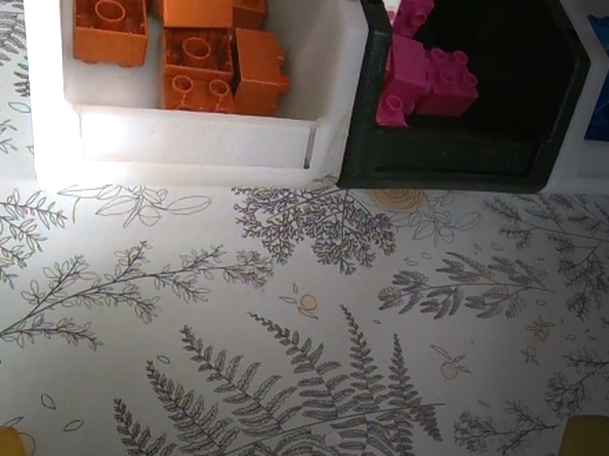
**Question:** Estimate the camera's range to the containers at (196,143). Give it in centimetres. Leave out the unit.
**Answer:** 20.5

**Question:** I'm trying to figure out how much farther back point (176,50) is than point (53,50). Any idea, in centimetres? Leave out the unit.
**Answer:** 7.9

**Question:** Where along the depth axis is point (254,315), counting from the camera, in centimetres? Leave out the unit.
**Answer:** 22.4

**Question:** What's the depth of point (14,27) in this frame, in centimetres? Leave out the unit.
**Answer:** 24.7

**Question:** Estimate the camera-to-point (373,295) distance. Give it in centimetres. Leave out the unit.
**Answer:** 25.1

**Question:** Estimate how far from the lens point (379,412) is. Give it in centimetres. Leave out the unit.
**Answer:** 22.5

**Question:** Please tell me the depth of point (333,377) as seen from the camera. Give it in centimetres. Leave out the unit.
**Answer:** 22.5

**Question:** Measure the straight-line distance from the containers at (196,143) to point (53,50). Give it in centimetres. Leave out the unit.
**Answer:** 5.8

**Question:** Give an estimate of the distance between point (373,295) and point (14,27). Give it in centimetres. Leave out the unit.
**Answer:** 21.0

